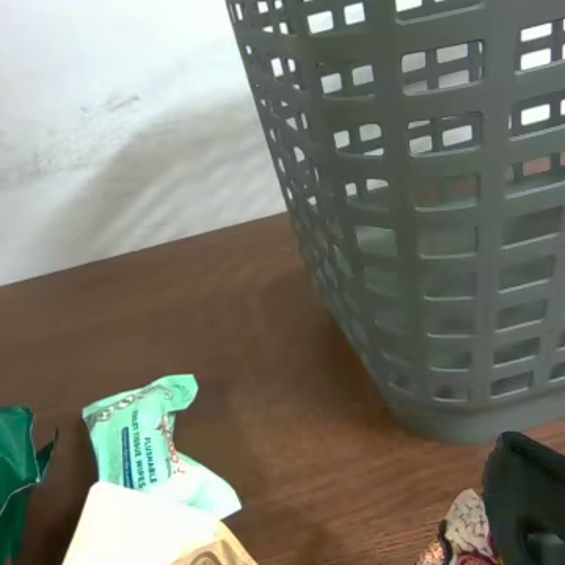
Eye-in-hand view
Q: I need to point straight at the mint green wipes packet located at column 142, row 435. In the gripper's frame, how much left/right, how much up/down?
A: 0.055 m to the left and 0.131 m down
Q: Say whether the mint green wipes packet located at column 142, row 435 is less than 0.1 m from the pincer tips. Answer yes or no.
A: no
